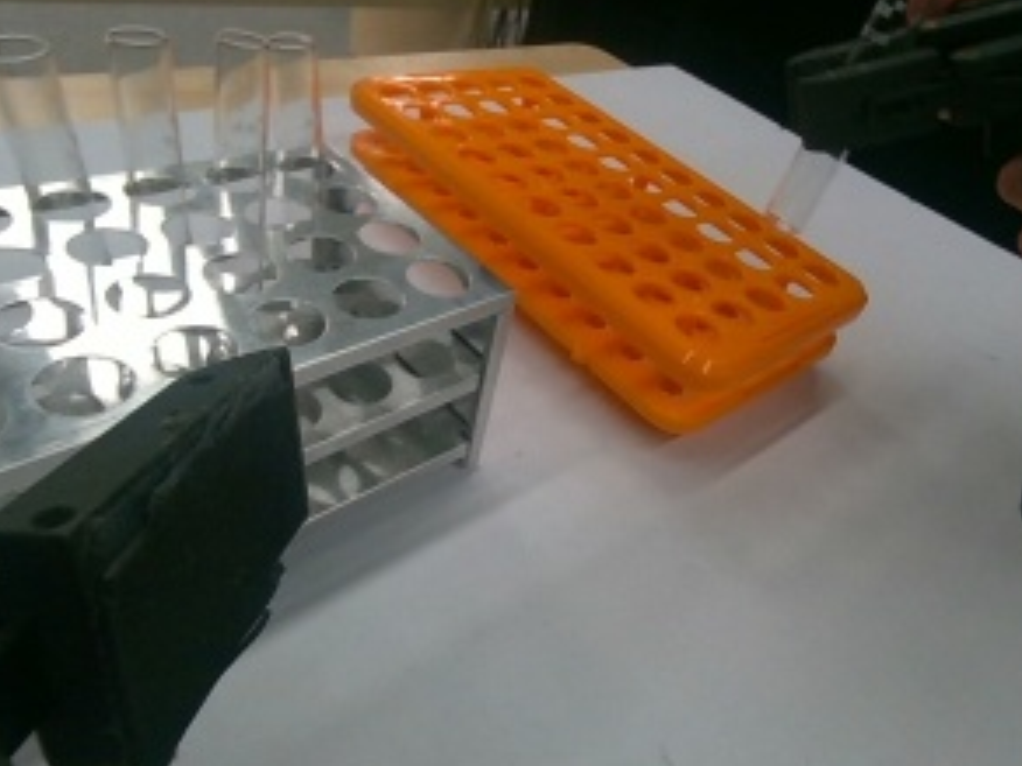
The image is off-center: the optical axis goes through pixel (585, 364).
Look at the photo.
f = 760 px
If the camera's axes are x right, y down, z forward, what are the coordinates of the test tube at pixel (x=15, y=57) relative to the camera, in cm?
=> -13.3, -7.2, 17.6
